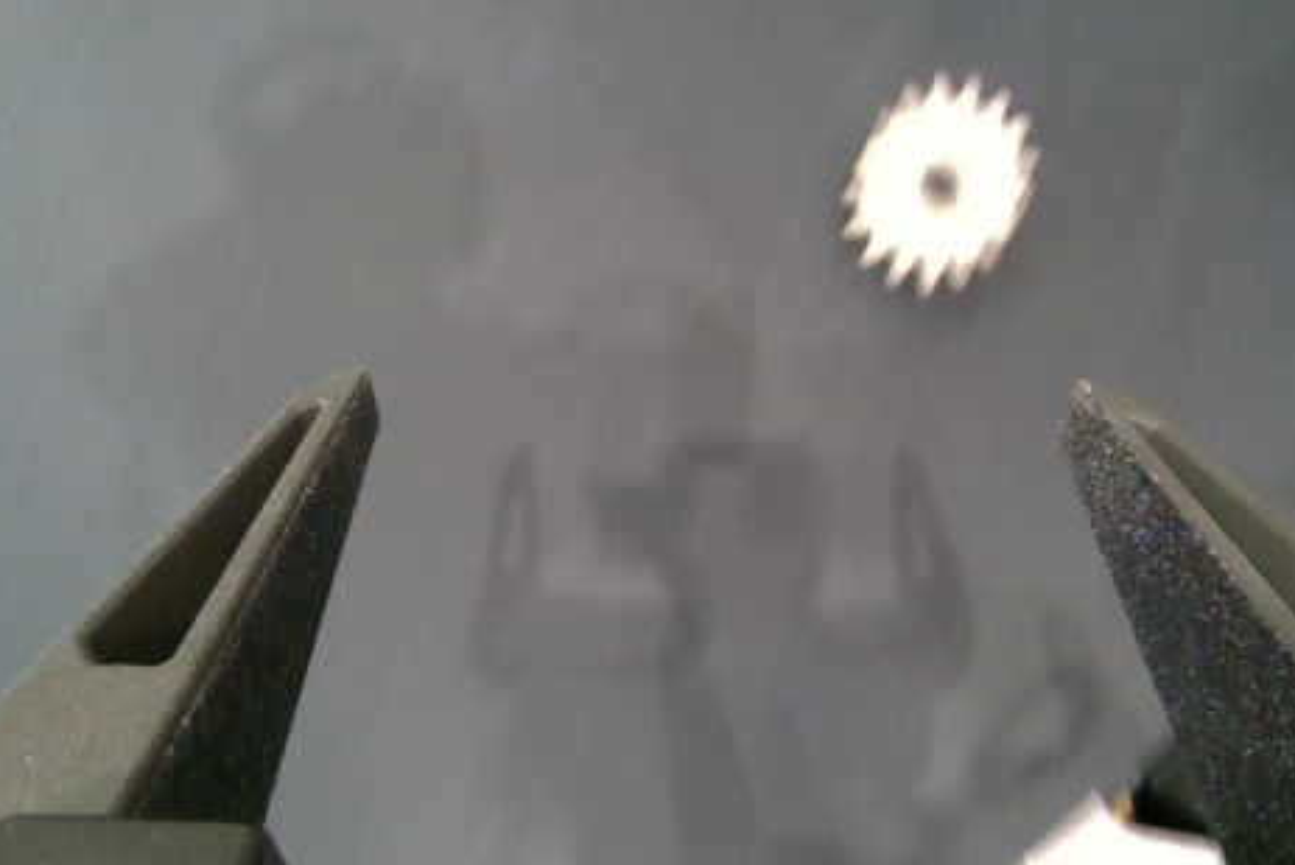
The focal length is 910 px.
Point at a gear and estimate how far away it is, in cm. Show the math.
Position in the image: (938, 188)
Opposite edges: (864, 148), (1016, 220)
Size in the image = √((1016 − 864)² + (220 − 148)²) = 168 px
Real size ≈ 4.0 cm
Depth = focal length × real size ÷ size in the image = 910 × 4.0 ÷ 168 = 21.7 cm
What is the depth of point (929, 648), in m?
0.242
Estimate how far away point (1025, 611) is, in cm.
24.1
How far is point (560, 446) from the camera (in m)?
0.242
